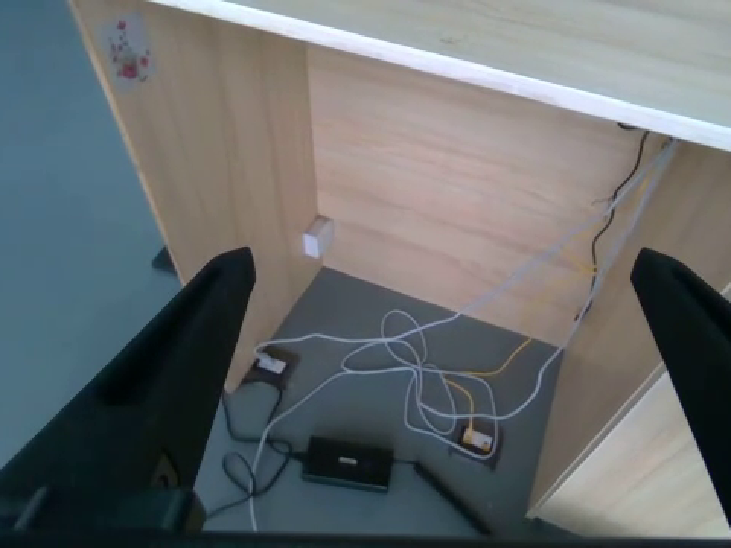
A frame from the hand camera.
**Question:** Is the spot at pixel (17,157) out past 3ft from the camera?
**Answer:** Yes

**Question:** Is it the spot at pixel (404,23) or the spot at pixel (664,431) that's farther from the camera?
**Answer:** spot at pixel (664,431)

**Question:** Give me the depth of the spot at pixel (334,210). [feet] Round it. Leave out the unit.
**Answer:** 4

